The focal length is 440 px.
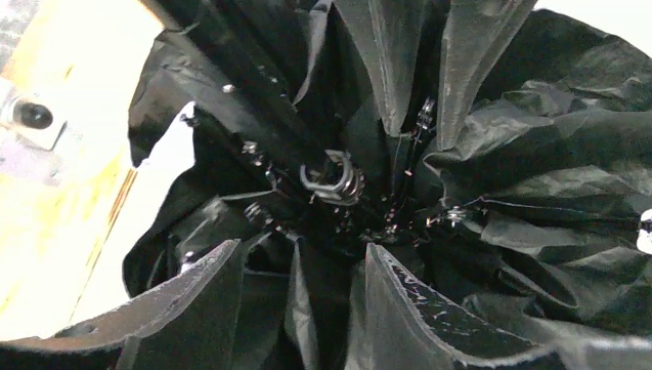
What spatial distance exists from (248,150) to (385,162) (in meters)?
0.078

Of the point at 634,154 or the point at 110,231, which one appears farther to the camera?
the point at 110,231

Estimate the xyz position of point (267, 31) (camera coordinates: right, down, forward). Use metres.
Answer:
(-0.032, -0.083, 0.242)

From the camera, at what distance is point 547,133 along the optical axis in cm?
20.6

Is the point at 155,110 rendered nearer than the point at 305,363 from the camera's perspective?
No

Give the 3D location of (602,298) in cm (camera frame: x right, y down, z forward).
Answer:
(11.0, 4.5, 17.4)

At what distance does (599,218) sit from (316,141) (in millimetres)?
131

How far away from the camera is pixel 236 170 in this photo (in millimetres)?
227

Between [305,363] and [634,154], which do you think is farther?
[634,154]

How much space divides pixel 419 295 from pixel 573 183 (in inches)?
6.66

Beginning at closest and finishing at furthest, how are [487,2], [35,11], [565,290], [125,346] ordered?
[125,346]
[487,2]
[565,290]
[35,11]

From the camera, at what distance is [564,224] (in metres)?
0.201

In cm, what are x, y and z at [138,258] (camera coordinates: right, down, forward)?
(-9.5, 3.7, 22.1)

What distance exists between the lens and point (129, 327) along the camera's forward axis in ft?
0.248

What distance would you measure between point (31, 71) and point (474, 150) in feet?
1.565

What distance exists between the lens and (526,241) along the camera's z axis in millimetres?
190

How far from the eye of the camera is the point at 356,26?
0.527 feet

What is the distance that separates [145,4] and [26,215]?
0.383m

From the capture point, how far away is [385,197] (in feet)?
0.831

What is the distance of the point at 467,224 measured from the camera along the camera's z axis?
0.198 metres

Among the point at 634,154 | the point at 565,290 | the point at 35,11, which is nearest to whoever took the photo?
the point at 565,290

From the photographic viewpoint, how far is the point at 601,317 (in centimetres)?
17.1
